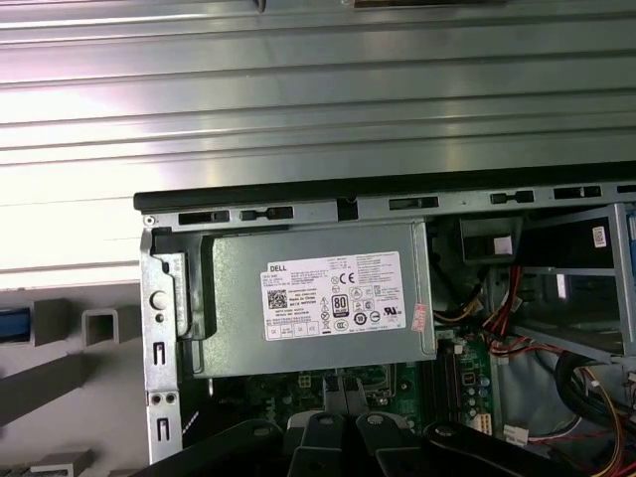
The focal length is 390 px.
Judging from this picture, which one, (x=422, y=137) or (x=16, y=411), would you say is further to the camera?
(x=422, y=137)

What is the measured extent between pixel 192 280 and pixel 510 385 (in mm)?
317

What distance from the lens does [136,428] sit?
1.171ft

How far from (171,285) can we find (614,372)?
16.39 inches

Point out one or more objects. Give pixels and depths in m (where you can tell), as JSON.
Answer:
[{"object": "disk", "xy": [10, 324]}, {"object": "grey holders", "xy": [99, 324], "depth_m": 0.335}]

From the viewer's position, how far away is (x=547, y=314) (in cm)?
35.0

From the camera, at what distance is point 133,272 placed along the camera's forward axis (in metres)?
0.370

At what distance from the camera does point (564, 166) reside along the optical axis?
0.214m

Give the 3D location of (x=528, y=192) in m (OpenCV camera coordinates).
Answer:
(0.115, -0.028, 0.213)

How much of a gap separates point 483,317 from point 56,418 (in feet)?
1.299

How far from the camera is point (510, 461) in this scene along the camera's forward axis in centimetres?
8.9

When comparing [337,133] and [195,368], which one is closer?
[195,368]

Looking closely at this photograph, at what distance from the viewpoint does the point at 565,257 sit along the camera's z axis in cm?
26.8

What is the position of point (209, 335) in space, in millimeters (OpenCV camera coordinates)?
(-58, 49, 210)

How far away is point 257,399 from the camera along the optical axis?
1.142 ft

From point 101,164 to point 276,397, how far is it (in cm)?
27.3

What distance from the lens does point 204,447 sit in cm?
9.4

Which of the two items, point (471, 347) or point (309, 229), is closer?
point (309, 229)
